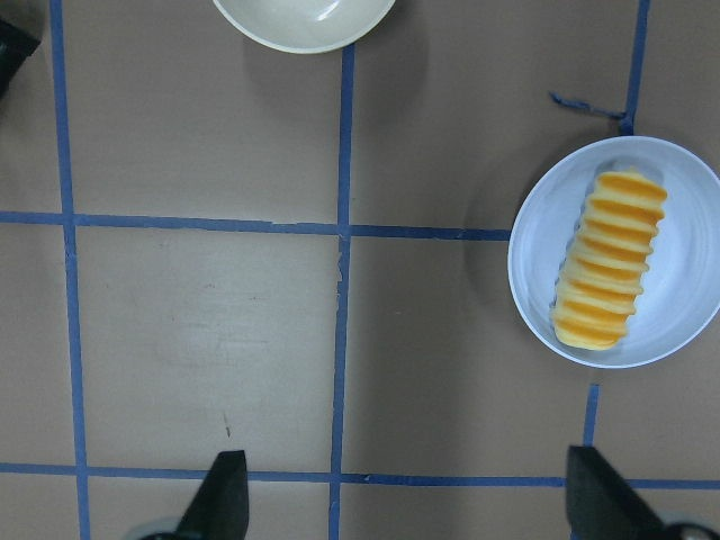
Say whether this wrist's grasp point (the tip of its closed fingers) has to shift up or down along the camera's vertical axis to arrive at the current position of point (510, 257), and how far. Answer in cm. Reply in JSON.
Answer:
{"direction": "up", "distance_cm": 7.0}

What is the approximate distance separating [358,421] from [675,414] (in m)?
0.304

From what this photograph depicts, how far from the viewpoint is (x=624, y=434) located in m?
0.500

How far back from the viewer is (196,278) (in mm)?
464

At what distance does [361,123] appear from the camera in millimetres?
444

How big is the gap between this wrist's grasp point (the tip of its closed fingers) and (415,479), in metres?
0.373

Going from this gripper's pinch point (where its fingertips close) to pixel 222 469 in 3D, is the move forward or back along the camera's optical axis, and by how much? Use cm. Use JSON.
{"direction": "back", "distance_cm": 2.8}

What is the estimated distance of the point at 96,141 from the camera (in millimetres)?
442

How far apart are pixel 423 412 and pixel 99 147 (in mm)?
371

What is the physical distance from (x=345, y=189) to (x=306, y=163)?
0.040 meters

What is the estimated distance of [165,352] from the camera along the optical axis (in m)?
0.475

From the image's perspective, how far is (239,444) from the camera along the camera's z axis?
0.492 m

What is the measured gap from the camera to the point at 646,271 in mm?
435

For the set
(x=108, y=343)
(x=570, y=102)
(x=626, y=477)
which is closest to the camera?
(x=570, y=102)

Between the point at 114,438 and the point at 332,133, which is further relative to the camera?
the point at 114,438

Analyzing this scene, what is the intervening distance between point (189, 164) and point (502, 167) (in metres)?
0.270

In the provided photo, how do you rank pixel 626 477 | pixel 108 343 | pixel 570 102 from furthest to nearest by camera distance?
pixel 626 477 → pixel 108 343 → pixel 570 102

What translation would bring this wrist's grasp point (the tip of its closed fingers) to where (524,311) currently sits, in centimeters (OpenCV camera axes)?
(12.7, -2.4, 28.8)

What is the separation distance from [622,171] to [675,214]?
2.52 inches

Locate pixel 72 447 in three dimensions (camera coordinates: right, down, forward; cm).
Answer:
(-27.3, 16.4, 48.9)

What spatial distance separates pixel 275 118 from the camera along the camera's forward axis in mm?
442

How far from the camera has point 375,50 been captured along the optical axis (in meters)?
0.434

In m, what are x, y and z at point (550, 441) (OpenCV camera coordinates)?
(0.180, 0.162, 0.499)

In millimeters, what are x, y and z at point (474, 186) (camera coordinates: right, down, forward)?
(97, -75, 456)

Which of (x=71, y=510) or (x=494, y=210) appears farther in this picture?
(x=71, y=510)

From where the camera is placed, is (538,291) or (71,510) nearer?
(538,291)

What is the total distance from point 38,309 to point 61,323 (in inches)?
0.89
